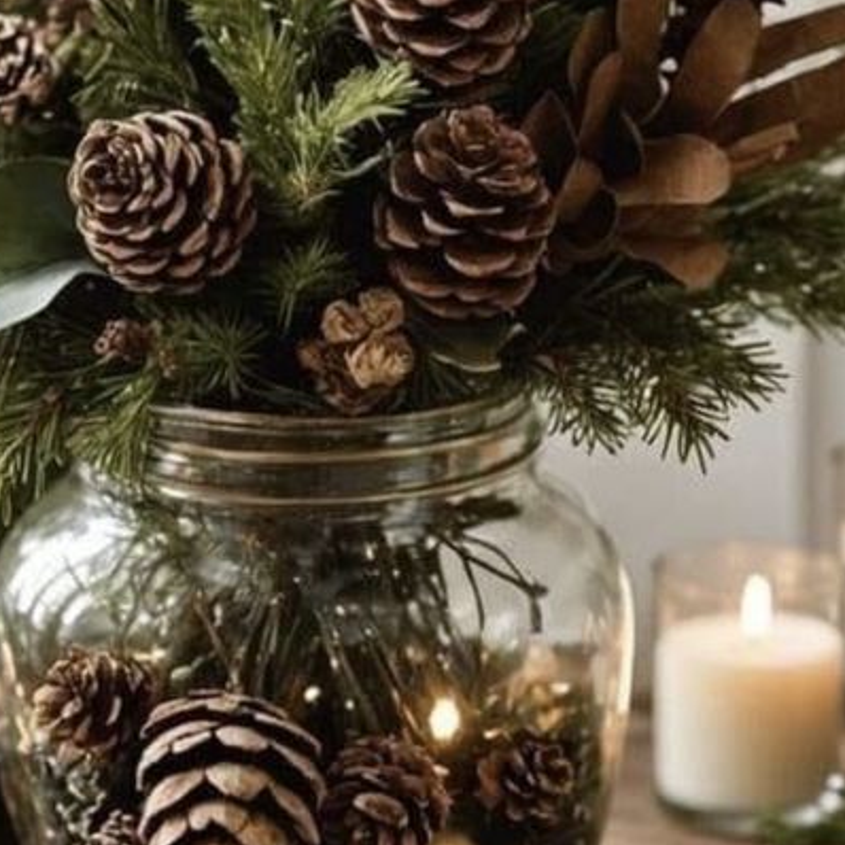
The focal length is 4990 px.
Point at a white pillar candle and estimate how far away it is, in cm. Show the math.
Location: (746, 708)
Endpoints: (714, 814), (767, 580)
Size in pixels = √((767 − 714)² + (814 − 580)²) = 240 px
Physical size ≈ 8.3 cm
Depth = focal length × physical size / size in pixels = 4990 × 8.3 / 240 = 172.6 cm
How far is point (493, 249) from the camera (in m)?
1.46
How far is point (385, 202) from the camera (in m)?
1.48
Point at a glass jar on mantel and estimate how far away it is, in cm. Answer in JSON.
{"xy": [279, 708], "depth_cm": 147.5}
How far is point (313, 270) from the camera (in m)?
1.47
